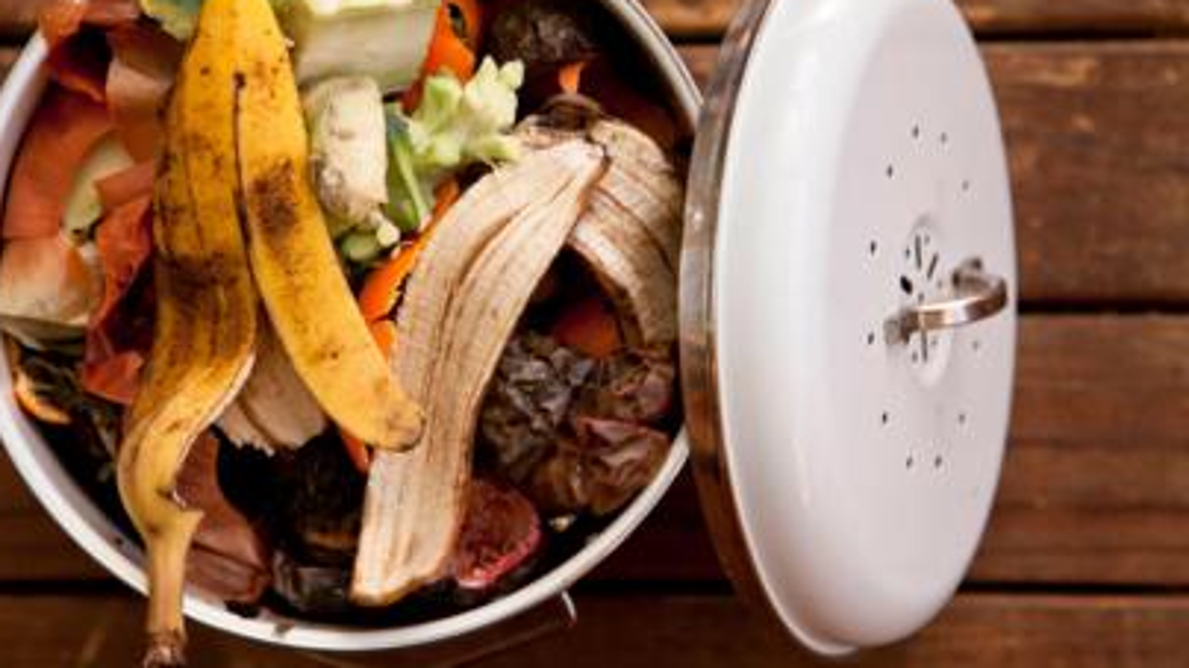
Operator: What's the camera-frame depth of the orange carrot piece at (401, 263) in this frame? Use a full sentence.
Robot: The camera is separated from the orange carrot piece at (401, 263) by 93.7 centimetres.
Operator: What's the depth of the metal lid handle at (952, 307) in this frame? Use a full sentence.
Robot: The camera is separated from the metal lid handle at (952, 307) by 88.0 centimetres.
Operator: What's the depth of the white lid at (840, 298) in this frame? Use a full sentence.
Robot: The camera is separated from the white lid at (840, 298) by 88.7 centimetres.
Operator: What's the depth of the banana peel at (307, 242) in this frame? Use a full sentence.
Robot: The camera is separated from the banana peel at (307, 242) by 91.2 centimetres.
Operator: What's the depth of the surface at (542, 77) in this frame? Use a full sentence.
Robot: The camera is separated from the surface at (542, 77) by 96.7 centimetres.
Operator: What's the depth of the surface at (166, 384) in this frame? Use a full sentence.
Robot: The camera is separated from the surface at (166, 384) by 92.6 centimetres.
